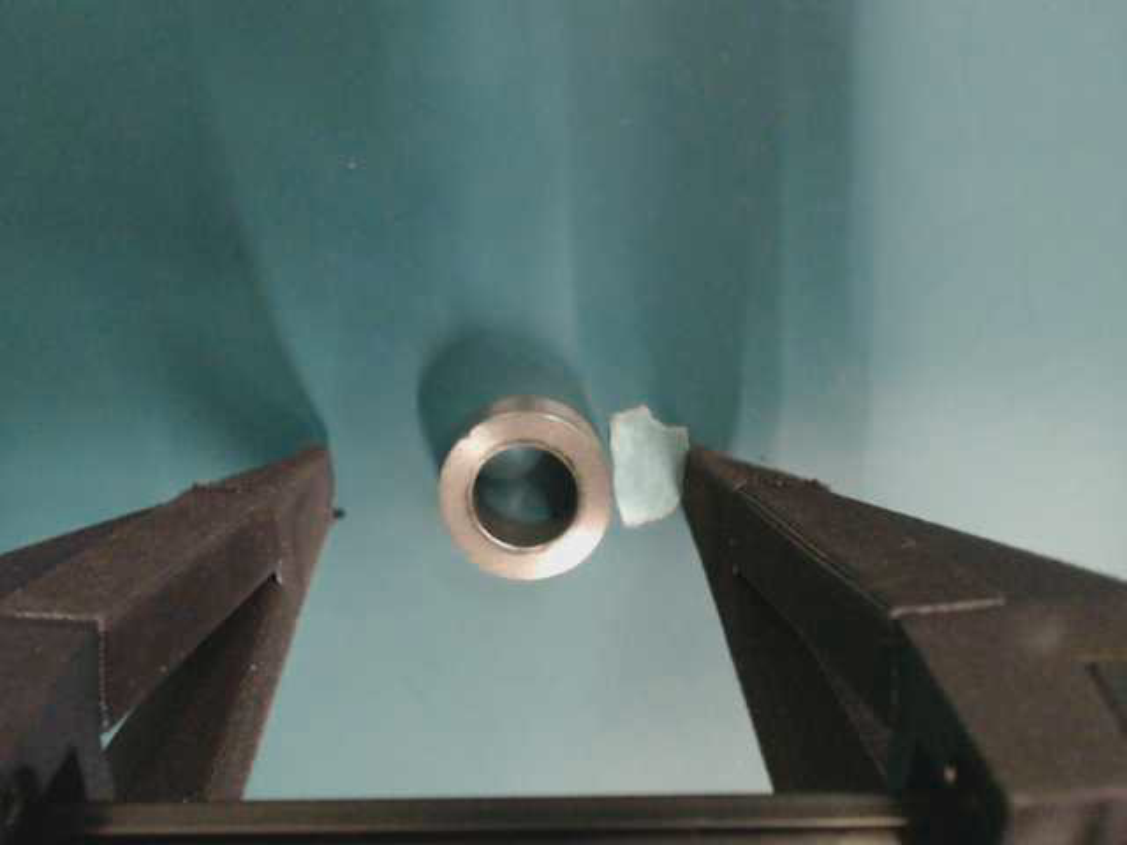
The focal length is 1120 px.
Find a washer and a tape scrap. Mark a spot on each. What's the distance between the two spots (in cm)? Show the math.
Washer: at (525, 488), depth ≈ 16.7 cm
Tape scrap: at (647, 465), depth ≈ 16.5 cm
Difference in the image plane ≈ 1.8 cm
Depth difference = 16.7 − 16.5 = 0.2 cm
Total distance = √(difference in the image plane² + depth difference²) = √(1.8² + 0.2²) = 1.8 cm
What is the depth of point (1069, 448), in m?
0.16
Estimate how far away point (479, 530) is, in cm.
15.8
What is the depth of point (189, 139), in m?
0.15
